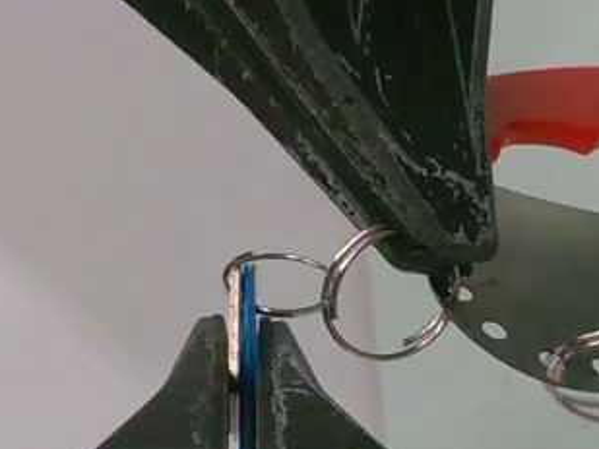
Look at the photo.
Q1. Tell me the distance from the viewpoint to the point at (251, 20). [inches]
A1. 4.8 inches

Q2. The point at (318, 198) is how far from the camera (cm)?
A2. 81.8 centimeters

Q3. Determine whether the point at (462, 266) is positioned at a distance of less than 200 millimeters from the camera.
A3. yes

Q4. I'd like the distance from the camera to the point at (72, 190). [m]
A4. 0.733 meters

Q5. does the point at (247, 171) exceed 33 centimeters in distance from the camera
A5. yes

